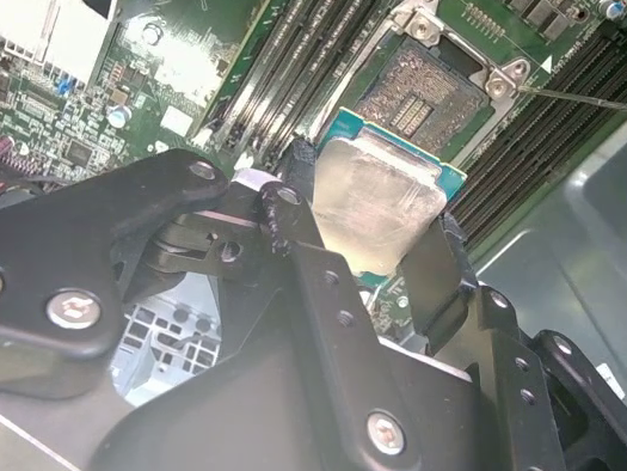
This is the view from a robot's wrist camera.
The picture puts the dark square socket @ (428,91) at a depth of 8.7 inches.
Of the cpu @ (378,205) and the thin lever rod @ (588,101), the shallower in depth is the cpu.
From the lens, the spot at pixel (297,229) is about 4.0 inches away.
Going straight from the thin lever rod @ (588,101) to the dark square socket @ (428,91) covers 3.1 inches.
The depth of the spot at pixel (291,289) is 3.3 inches.
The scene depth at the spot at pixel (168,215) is 3.6 inches.
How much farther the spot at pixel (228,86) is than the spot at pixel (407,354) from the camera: 4.5 inches.
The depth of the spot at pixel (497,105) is 8.8 inches.
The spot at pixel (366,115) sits 9.0 inches from the camera.
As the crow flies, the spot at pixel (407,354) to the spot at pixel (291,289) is 1.0 inches.
